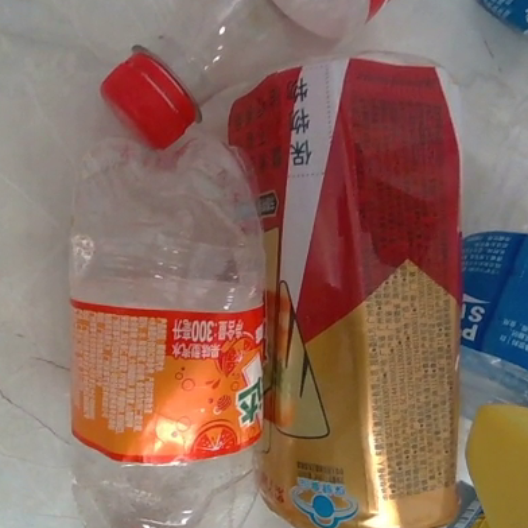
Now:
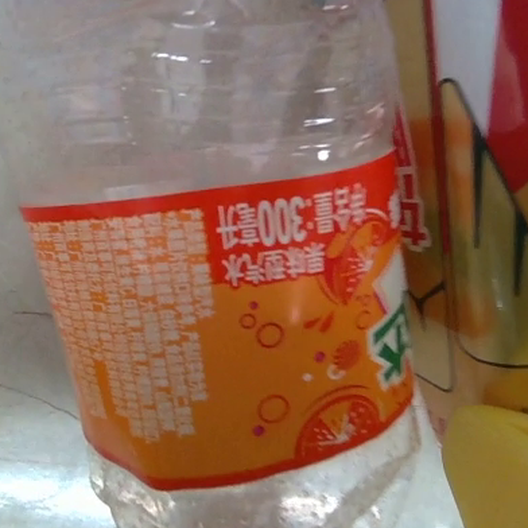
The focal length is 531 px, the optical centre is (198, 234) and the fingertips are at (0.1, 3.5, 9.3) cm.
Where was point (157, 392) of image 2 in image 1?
[127, 406]
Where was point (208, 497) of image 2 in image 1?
[141, 469]
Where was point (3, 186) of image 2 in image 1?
[44, 280]
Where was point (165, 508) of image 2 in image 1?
[116, 473]
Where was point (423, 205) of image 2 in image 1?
[267, 340]
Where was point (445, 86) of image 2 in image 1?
[281, 284]
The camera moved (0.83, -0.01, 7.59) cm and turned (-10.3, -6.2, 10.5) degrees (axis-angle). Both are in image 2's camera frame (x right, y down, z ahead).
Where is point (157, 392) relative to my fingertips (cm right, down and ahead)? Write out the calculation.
Match in image 1: (127, 406)
Lens distortion: small
With the camera's turn undone = (127, 406) rotated by (10.3, 6.2, -10.5) degrees = (209, 309)
Shift in y = 309 - 392 = -83 px
Pixels from centre = 309 - 234 = 75 px
Depth = (focal length · move down - pixels from centre · move ahead) / shift = (531 · (-0.01) - 75 · 7.59) / (-83) = (-5.31 - 569.25) / (-83) = -574.56 / (-83) = 6.9 cm
Right of the camera = (x - centre x) · depth / focal length = (157 - 198) · 6.9 / 531 = -0.5 cm
Down from the camera = (y - centre y) · depth / focal length = (392 - 234) · 6.9 / 531 = 2.1 cm
From the fingertips = (right, down, depth) - fingertips = (-0.5, 2.1, 6.9) - (0.1, 3.5, 9.3) = (-0.6, -1.4, -2.4) cm
Between the fingers? no
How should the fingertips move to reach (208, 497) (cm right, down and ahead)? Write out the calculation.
Match in image 1: (141, 469)
Lens distortion: small
With the camera's turn undone = (141, 469) rotated by (10.3, 6.2, -10.5) degrees = (233, 363)
Shift in y = 363 - 497 = -134 px
Pixels from centre = 363 - 234 = 129 px
Depth = (focal length · move down - pixels from centre · move ahead) / shift = (531 · (-0.01) - 129 · 7.59) / (-134) = (-5.31 - 979.11) / (-134) = -984.42 / (-134) = 7.3 cm
Right of the camera = (x - centre x) · depth / focal length = (208 - 198) · 7.3 / 531 = 0.1 cm
Down from the camera = (y - centre y) · depth / focal length = (497 - 234) · 7.3 / 531 = 3.6 cm
From the fingertips = (right, down, depth) - fingertips = (0.1, 3.6, 7.3) - (0.1, 3.5, 9.3) = (0.0, 0.1, -2.0) cm
Between the fingers? yes
